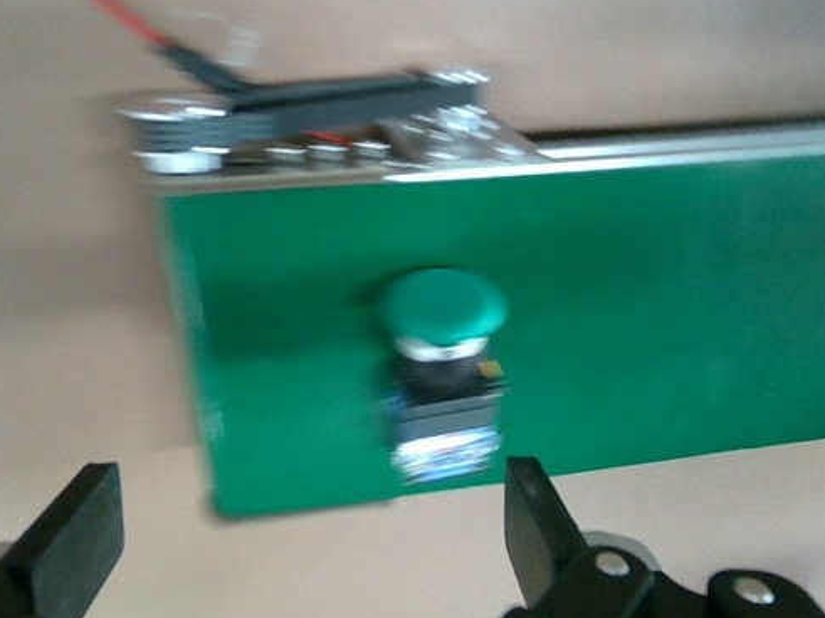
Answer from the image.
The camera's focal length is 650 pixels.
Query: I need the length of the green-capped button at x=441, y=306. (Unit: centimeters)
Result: about 5 cm
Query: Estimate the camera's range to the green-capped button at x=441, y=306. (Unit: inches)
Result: about 9 in
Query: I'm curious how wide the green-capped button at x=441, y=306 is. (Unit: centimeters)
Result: about 3 cm
